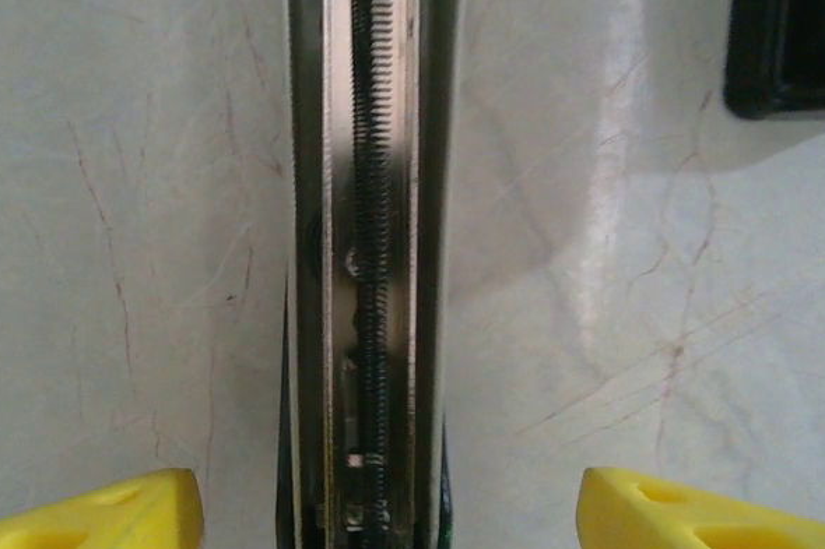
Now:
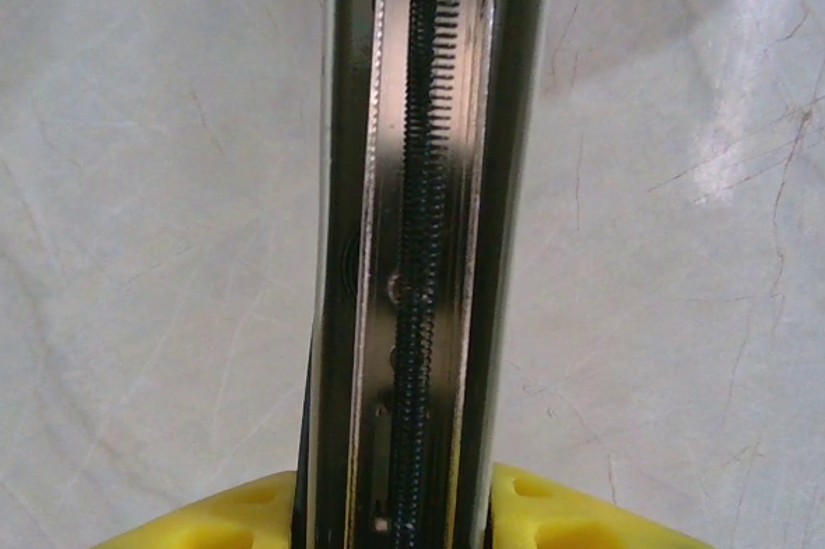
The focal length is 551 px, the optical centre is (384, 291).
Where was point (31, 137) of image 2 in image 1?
out of view
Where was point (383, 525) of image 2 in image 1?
moved
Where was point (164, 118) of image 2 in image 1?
out of view
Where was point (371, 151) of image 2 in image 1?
moved
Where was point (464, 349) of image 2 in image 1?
moved
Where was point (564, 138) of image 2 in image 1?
hidden
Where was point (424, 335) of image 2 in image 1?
moved
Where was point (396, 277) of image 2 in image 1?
moved
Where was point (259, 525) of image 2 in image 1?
on the gripper
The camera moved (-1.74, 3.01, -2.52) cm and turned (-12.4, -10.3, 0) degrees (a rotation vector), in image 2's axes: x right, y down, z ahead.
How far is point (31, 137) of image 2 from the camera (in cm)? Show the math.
Same point in image 1: out of view, so can't triangulate
Estimated depth ≈ 13.8 cm
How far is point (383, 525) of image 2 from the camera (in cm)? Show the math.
Same point in image 1: it moved, so can't triangulate
Estimated depth ≈ 6.8 cm
